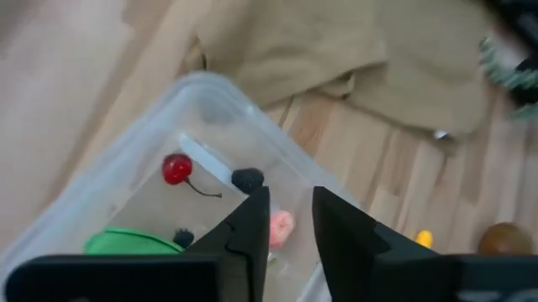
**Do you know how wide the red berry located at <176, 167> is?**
Edge to edge, the red berry located at <176, 167> spans 2.2 centimeters.

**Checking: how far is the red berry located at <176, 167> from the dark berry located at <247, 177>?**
A string stretched from the red berry located at <176, 167> to the dark berry located at <247, 177> would measure 5.5 centimeters.

